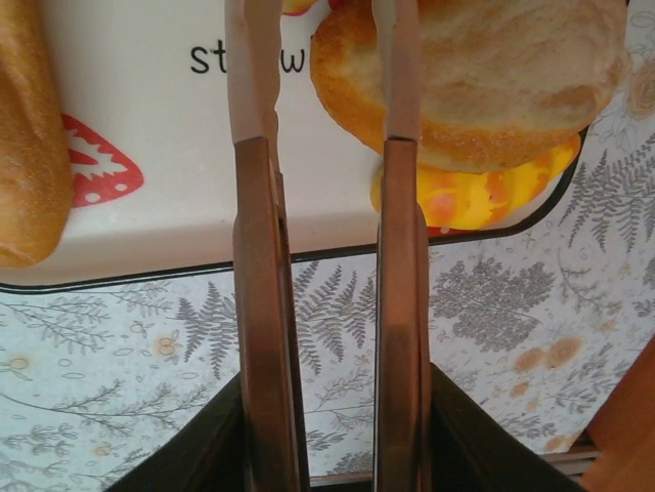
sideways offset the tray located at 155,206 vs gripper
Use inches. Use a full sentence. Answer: The horizontal offset in the image from the tool tip to the tray located at 155,206 is 3.6 in to the left.
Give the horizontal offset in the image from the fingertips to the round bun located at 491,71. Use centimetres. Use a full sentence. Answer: Seen from the wrist camera, the round bun located at 491,71 is offset from the fingertips by 5.8 cm to the right.
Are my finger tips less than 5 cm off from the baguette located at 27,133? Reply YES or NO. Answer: NO
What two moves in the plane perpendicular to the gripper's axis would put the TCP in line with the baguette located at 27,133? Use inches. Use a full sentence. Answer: Aligning the claw with the baguette located at 27,133 in the gripper's own frame takes 4.2 in to the left and 1.8 in up.
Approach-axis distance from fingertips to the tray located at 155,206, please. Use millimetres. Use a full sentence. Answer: Measured along the approach axis, the fingertips are short of the tray located at 155,206 by 119 mm.
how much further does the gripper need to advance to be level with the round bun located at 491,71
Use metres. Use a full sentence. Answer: To be level with the round bun located at 491,71, the gripper must still advance 0.091 m.
